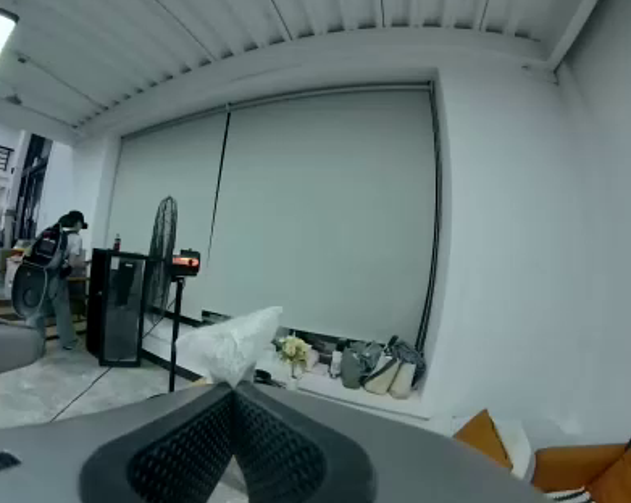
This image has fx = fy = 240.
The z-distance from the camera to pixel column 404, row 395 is 1.45 m.
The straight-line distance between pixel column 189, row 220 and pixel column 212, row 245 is 0.39 m.
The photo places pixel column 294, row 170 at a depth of 1.96 m.
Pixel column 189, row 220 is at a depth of 2.12 m.
